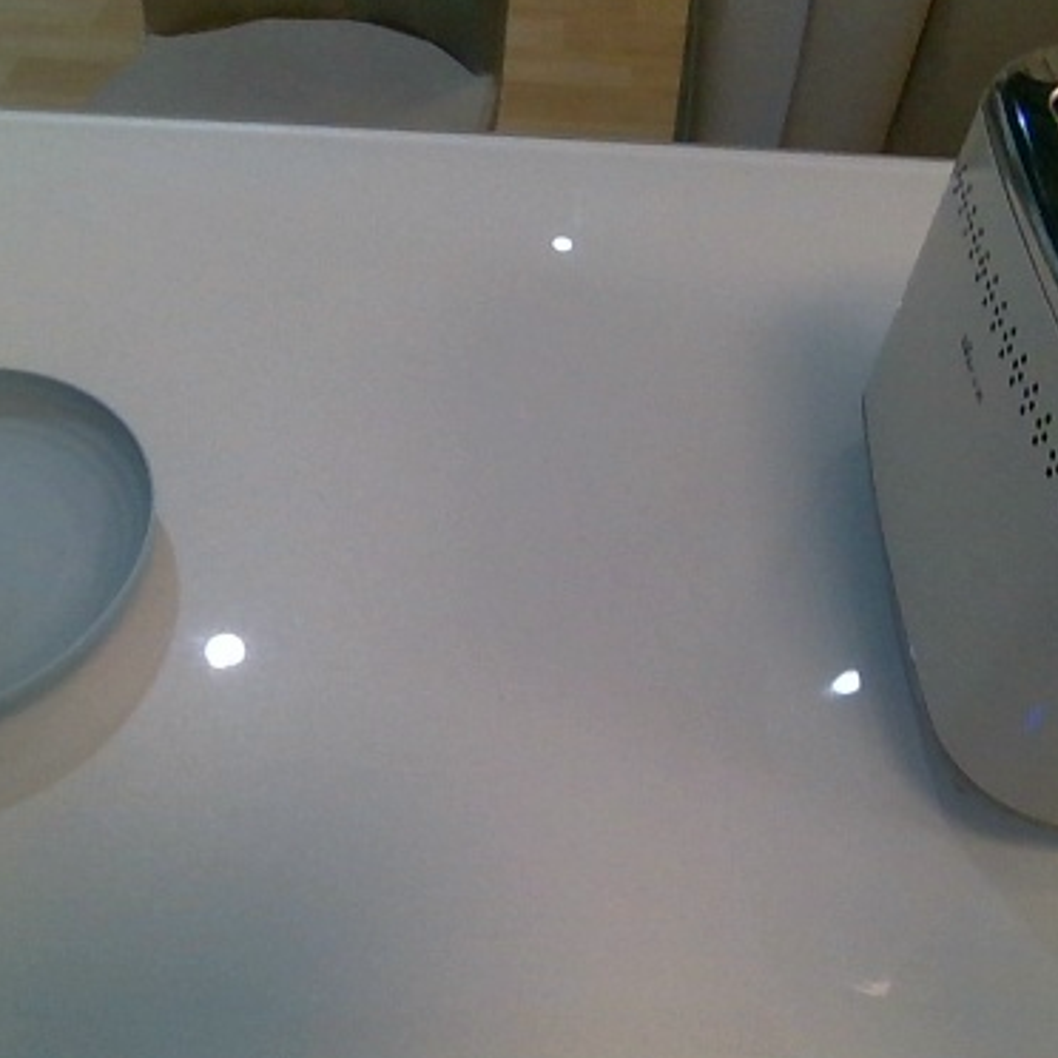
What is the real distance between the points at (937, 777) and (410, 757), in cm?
20.6
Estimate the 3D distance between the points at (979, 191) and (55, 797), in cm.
42.1
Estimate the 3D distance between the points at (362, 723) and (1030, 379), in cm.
27.4
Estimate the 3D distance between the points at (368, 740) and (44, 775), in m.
0.13
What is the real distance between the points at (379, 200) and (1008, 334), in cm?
41.5
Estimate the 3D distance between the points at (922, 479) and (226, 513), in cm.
30.2
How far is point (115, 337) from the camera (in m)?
0.66
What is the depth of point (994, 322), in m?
0.38
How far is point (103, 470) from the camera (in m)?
0.53
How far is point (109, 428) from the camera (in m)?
0.53
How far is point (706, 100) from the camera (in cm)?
104.9
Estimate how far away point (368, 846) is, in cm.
43.1
